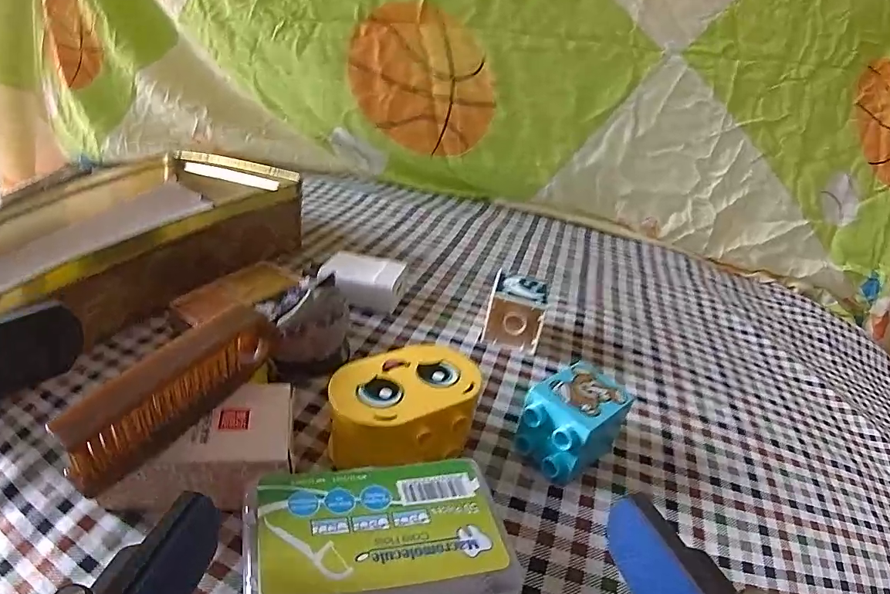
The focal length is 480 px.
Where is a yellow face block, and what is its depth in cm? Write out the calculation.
Pixel: (404, 408)
Endpoints: (331, 410), (476, 400)
Size in the image = sqrt((476 - 331)^2 + (410 - 400)^2) = 145 px
Actual size ≈ 5.3 cm
Distance = focal length * actual size / size in the image = 480 * 5.3 / 145 = 17.5 cm
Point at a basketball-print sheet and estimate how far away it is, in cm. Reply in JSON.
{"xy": [708, 42], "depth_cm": 31.3}
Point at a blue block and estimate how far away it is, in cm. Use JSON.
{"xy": [570, 419], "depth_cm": 17.2}
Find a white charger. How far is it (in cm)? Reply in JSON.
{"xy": [369, 283], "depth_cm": 26.7}
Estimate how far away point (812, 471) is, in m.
0.198
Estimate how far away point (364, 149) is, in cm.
47.5
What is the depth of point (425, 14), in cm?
36.8
